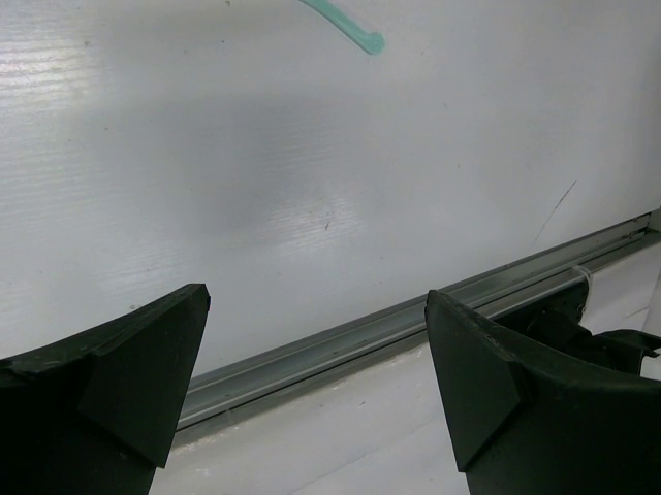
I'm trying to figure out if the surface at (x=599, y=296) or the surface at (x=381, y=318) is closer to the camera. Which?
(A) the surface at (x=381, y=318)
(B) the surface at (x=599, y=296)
(A) the surface at (x=381, y=318)
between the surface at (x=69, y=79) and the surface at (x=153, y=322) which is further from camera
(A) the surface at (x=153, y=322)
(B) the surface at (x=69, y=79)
(B) the surface at (x=69, y=79)
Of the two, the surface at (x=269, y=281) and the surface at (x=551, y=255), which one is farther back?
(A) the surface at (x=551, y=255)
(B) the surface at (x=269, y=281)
(A) the surface at (x=551, y=255)
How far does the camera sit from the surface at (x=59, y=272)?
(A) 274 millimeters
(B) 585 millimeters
(A) 274 millimeters
